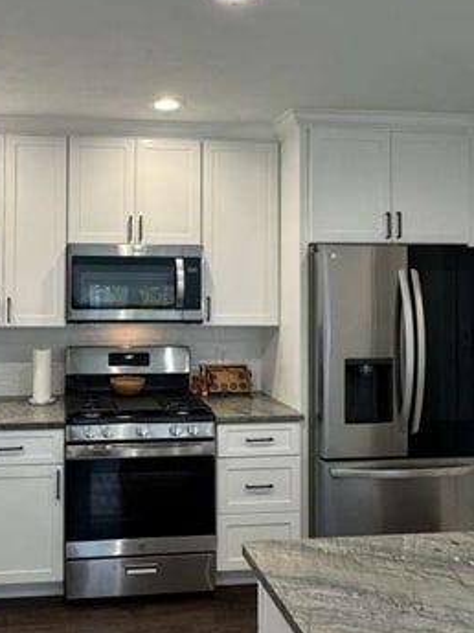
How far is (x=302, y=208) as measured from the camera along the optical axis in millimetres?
3228

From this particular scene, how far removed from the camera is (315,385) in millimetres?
3152

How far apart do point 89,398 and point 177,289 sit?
81 cm

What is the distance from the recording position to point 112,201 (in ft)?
10.6

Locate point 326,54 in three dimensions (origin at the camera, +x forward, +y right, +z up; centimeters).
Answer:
(236, 33, 102)

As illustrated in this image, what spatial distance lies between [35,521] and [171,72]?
2183 millimetres

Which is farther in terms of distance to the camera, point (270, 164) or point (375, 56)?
point (270, 164)

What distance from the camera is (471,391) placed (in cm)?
334

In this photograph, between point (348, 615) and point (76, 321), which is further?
point (76, 321)

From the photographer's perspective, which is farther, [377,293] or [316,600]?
[377,293]

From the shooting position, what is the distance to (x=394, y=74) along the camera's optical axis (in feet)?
8.69

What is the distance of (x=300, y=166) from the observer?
3217 mm

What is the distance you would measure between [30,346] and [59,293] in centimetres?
50

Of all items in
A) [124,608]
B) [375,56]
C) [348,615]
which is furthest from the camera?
[124,608]

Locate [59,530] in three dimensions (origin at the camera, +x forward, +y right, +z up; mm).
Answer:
(2933, -880, -1039)

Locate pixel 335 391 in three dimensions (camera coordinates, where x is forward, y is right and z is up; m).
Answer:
(3.12, 0.45, -0.35)

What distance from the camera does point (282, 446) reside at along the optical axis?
129 inches

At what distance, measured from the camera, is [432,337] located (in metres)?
3.24

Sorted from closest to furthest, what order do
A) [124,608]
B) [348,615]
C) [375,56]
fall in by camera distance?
[348,615], [375,56], [124,608]

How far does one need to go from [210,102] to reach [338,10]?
106 cm

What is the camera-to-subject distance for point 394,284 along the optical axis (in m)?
3.16

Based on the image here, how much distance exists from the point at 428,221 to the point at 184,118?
1.41m

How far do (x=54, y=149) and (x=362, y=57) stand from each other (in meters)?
1.63
